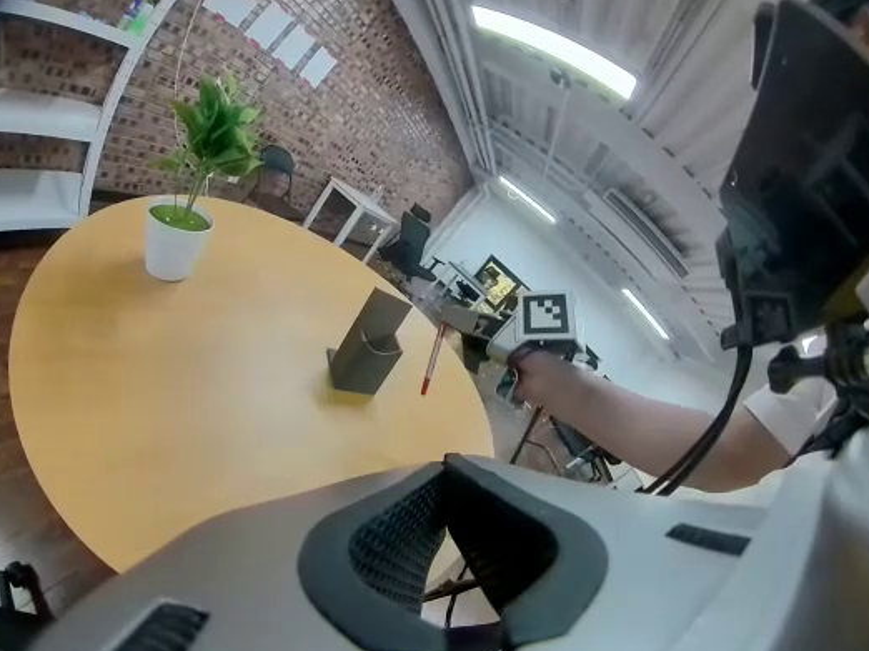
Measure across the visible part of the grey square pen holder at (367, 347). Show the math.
Real size ≈ 9.1 cm
Opposite edges: (348, 330), (397, 362)
Apparent size = √((397 - 348)² + (362 - 330)²) = 59 px
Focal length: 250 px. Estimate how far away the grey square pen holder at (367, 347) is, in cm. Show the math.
Distance from the camera = focal length · real size / apparent size = 250 · 9.1 / 59 = 38.6 cm
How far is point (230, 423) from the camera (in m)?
0.219
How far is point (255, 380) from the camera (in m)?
0.281
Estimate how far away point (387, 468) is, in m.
0.327
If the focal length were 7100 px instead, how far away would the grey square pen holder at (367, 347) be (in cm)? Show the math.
Distance from the camera = focal length · real size / apparent size = 7100 · 9.1 / 59 = 1095.1 cm
